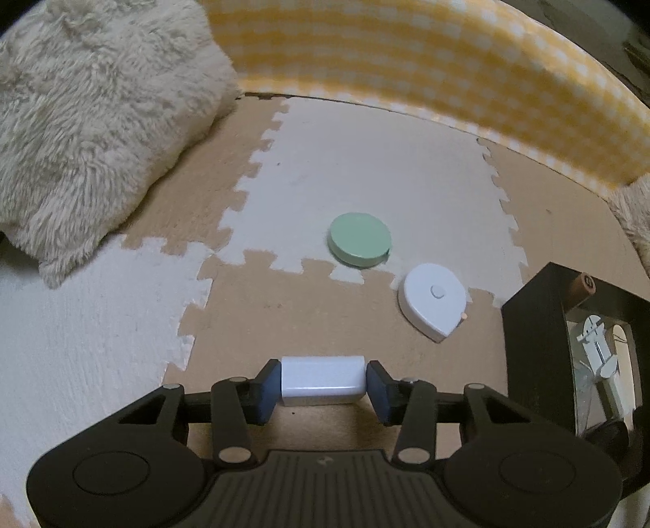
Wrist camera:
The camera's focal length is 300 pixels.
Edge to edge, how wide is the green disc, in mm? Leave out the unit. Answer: 49
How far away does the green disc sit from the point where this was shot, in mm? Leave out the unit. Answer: 233
